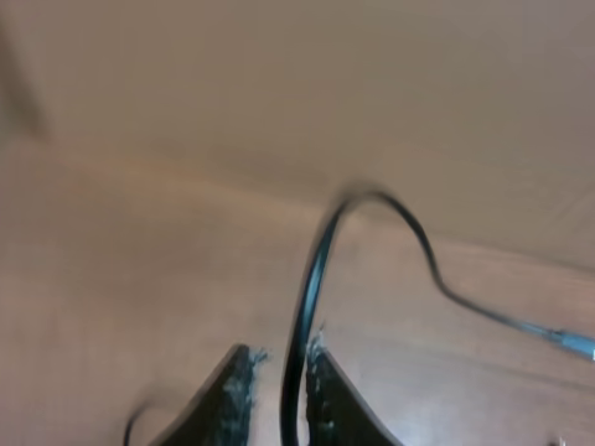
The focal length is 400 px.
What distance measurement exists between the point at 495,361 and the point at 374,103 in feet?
1.016

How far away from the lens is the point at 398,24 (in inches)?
14.18

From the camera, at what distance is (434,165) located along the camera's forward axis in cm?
46.9

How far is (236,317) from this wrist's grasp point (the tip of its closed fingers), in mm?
353

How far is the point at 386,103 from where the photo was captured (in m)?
0.420

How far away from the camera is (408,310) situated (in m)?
0.468

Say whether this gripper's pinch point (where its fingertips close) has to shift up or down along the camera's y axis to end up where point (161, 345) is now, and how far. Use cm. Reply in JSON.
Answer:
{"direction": "down", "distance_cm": 9.1}

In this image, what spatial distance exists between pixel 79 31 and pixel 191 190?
21.7cm

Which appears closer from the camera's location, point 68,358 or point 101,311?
point 68,358

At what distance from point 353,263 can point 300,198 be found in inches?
4.51

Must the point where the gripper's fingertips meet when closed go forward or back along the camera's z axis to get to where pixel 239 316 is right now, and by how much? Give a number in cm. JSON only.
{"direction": "forward", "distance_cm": 34.2}

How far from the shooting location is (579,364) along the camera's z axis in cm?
45.7

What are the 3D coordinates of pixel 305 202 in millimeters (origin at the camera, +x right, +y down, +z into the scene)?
(10, -27, 541)

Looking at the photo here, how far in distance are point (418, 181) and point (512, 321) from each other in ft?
0.650

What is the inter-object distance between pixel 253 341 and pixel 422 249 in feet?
0.809

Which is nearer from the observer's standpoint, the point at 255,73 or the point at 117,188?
the point at 255,73

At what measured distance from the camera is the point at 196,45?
0.415 metres

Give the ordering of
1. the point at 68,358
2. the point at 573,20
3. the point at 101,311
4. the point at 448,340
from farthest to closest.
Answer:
1. the point at 448,340
2. the point at 101,311
3. the point at 68,358
4. the point at 573,20

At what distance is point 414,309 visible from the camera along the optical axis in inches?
18.52

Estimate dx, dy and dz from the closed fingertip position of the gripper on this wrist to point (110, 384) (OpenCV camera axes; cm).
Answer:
(-17.5, 12.1, 28.3)

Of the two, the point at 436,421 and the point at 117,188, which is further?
the point at 117,188

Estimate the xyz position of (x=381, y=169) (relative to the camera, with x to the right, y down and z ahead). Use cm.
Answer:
(10.0, -6.5, 48.8)

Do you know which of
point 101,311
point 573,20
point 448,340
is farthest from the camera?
point 448,340

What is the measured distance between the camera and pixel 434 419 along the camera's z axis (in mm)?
401

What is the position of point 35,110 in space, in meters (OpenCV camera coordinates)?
(-0.358, -0.153, 0.534)

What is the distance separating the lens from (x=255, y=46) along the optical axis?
40.3cm

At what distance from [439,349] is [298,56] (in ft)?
1.134
